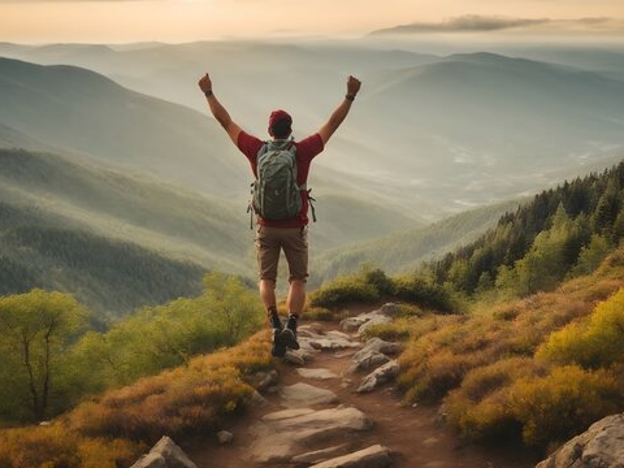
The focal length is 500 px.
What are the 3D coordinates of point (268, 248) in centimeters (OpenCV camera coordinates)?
(-98, 33, 1102)

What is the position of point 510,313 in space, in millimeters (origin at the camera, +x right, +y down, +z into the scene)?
(6389, 2582, 16219)

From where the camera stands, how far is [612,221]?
73626 mm

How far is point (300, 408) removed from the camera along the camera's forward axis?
10.6m

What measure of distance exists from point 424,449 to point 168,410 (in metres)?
4.88

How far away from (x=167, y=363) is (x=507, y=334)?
23381 mm

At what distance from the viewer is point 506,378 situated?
9.20 meters

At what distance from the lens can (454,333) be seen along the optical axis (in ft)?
44.3

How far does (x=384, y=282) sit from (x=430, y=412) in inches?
694

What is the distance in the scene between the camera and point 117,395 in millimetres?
10981

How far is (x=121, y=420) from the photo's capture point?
30.5 feet

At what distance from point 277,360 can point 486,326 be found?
19.3ft

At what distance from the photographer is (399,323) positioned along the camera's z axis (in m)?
18.2

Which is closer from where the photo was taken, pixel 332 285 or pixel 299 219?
pixel 299 219

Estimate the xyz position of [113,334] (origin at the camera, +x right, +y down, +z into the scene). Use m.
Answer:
(-20.31, 10.32, 50.18)

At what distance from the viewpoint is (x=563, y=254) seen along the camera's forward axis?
6579cm

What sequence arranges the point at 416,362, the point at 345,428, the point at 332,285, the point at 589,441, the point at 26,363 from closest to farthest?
1. the point at 589,441
2. the point at 345,428
3. the point at 416,362
4. the point at 332,285
5. the point at 26,363

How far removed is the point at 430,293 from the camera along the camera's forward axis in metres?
27.7

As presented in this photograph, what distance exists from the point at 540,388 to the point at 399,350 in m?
6.93

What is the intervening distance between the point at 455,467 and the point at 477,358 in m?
3.69

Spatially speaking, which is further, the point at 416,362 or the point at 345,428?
the point at 416,362

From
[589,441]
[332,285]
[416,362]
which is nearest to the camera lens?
[589,441]

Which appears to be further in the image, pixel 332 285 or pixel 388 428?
pixel 332 285
